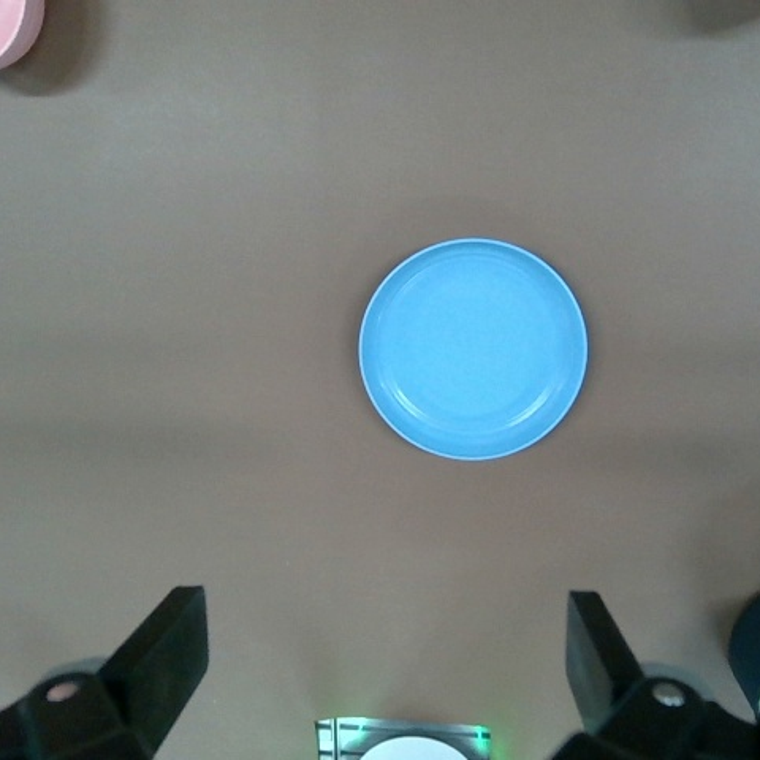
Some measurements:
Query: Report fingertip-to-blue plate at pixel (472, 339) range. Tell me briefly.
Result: About 40.0 centimeters from the blue plate.
